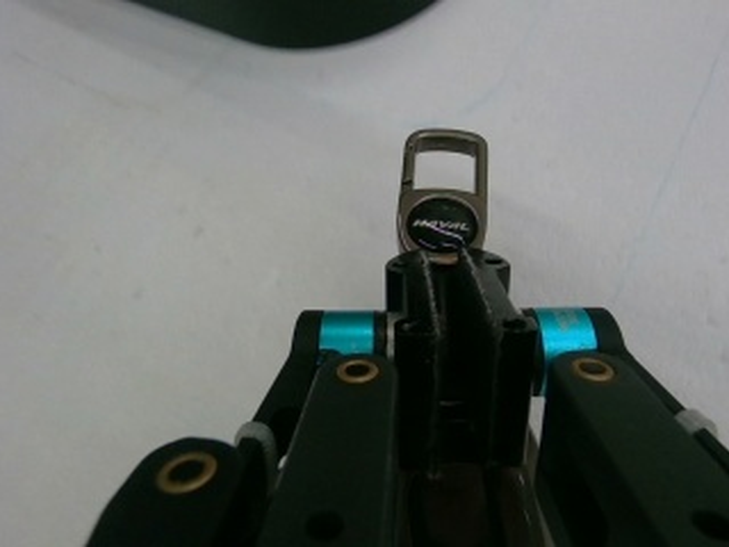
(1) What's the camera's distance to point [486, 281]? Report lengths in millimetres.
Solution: 95 mm.
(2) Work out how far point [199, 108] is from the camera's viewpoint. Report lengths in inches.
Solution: 8.9 in.
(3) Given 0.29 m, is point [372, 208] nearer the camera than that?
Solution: Yes.
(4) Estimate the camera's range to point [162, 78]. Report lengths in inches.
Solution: 9.5 in.
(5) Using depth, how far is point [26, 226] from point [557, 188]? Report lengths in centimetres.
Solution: 21.8 cm.
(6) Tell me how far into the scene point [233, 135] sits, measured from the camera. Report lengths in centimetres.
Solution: 21.5 cm.
